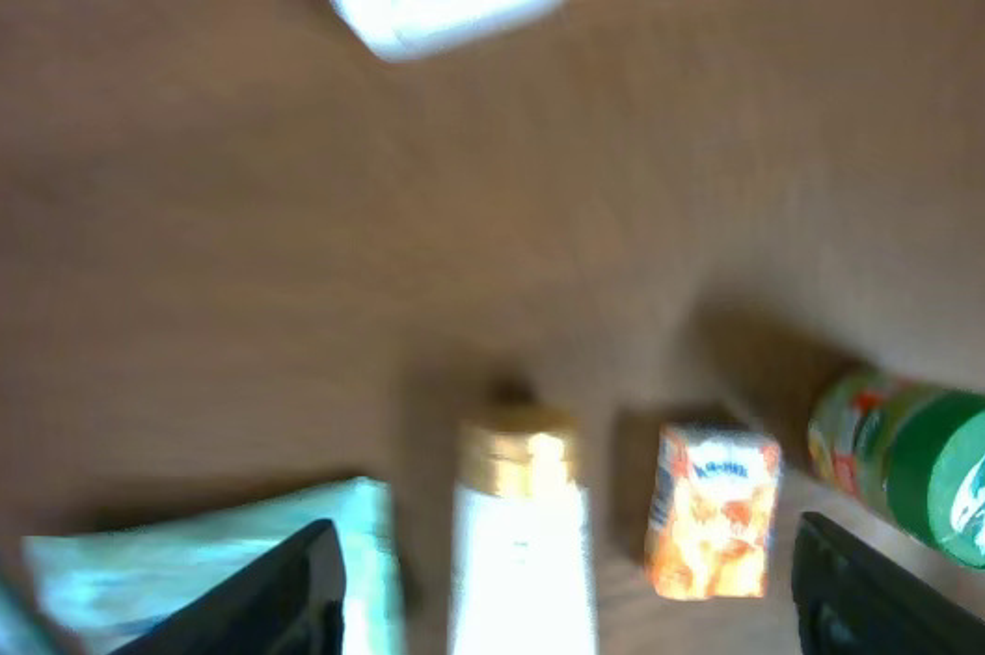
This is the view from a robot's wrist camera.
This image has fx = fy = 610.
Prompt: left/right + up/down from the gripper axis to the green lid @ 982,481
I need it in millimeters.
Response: right: 155 millimeters and down: 76 millimeters

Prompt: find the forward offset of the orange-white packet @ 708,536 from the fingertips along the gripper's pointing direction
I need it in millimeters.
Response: around 134 millimeters

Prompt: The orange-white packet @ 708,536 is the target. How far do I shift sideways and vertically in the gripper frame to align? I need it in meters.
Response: right: 0.062 meters and down: 0.129 meters

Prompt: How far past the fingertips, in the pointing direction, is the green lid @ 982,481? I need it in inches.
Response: around 4.3 inches

